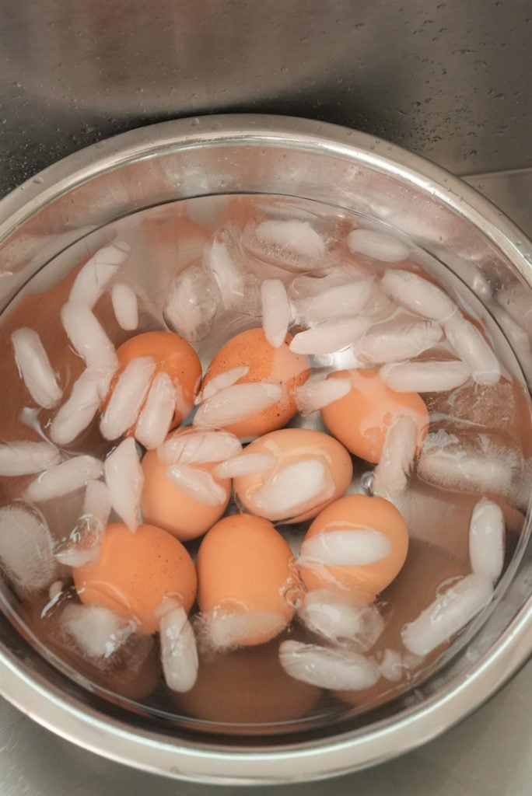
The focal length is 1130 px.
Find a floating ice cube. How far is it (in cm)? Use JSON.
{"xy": [467, 464], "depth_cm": 50.6}
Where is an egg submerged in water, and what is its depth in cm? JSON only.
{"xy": [243, 583], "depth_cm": 47.0}
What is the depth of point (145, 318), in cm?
53.5
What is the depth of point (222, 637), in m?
0.47
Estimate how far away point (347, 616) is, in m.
0.48
